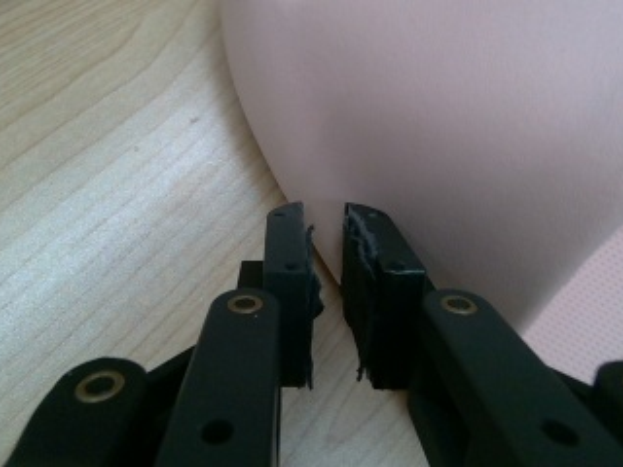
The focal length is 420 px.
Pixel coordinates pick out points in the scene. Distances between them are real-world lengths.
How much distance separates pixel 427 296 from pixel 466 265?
2.0 cm

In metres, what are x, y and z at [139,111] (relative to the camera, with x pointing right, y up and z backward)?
(-0.052, 0.036, -0.122)

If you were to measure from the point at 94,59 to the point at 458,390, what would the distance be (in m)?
0.129

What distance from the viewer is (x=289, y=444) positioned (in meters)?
0.115

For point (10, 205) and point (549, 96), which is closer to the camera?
point (549, 96)

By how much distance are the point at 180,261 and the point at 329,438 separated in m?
0.065

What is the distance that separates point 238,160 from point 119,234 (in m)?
0.041

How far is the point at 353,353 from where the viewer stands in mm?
126

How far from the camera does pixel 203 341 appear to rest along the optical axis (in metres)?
0.064

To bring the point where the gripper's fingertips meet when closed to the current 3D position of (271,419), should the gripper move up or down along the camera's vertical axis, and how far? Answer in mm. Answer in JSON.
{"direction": "down", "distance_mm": 17}

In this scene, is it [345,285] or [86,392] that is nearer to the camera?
[86,392]

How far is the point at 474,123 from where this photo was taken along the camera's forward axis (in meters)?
0.077

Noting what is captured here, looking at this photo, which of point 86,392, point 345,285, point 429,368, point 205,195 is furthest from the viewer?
point 205,195

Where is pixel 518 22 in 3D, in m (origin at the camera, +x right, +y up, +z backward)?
(0.036, 0.036, -0.075)

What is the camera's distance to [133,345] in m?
0.108

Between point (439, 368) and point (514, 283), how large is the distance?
0.108 ft

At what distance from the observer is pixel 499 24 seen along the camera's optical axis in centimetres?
7.6

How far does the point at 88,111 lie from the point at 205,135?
34 millimetres

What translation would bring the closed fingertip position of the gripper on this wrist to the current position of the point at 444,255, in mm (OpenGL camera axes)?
(27, 2, 18)

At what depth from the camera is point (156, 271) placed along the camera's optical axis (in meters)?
0.114

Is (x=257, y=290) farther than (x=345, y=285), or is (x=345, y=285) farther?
(x=345, y=285)

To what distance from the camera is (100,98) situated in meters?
0.120

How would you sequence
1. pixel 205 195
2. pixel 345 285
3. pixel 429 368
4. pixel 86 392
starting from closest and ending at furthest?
1. pixel 86 392
2. pixel 429 368
3. pixel 345 285
4. pixel 205 195

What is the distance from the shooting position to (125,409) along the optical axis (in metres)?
0.053

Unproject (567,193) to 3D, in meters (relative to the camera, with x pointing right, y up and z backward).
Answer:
(0.044, 0.007, -0.076)

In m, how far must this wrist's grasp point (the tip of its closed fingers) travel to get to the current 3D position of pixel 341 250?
0.008

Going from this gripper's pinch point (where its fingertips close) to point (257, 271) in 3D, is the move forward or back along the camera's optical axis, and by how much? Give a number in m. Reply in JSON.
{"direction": "back", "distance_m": 0.024}
